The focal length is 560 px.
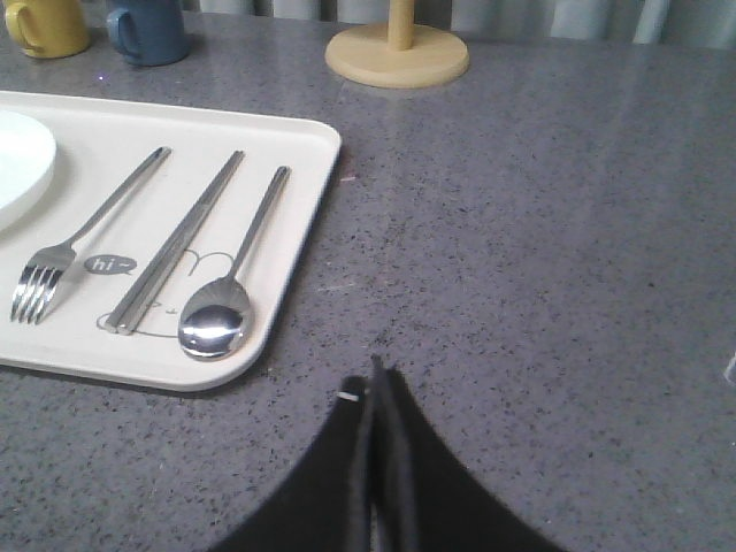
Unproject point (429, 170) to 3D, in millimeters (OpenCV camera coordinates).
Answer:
(49, -70, 430)

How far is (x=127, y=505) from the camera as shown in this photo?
23.5 centimetres

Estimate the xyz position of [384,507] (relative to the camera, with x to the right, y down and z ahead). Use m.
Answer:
(0.003, 0.037, 0.086)

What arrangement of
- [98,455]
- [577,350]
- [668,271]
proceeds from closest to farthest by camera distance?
[98,455], [577,350], [668,271]

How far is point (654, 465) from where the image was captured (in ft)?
0.83

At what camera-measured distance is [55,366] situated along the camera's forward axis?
0.28 m

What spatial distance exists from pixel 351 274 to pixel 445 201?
101 millimetres

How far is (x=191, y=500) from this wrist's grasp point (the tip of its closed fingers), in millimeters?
157

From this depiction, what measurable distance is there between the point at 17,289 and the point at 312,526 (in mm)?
308

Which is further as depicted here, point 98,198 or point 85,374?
point 98,198

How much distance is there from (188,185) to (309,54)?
0.26 meters

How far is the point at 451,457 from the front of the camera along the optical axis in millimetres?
82

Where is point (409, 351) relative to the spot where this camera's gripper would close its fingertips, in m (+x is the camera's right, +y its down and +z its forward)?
(0.021, 0.015, 0.182)

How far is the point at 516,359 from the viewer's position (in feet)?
0.97

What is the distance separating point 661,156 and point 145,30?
1.553 feet

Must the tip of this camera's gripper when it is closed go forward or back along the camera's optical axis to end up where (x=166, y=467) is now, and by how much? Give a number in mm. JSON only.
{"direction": "forward", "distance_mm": 132}

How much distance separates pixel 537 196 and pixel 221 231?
22.2 centimetres

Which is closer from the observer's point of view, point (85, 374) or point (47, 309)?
point (85, 374)

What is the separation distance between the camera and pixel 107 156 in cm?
43.4

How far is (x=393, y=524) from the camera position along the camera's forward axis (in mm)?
68

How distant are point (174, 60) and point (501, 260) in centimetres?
40.8

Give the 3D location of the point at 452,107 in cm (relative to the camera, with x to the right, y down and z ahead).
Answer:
(7.9, -13.9, 51.0)

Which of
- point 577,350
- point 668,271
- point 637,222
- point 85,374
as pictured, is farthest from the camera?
point 637,222

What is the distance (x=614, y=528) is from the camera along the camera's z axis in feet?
0.76

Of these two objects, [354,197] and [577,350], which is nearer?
[577,350]

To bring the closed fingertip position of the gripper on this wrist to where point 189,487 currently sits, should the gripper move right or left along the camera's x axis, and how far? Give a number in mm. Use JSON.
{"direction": "left", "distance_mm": 77}

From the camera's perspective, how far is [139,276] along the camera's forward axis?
1.099 ft
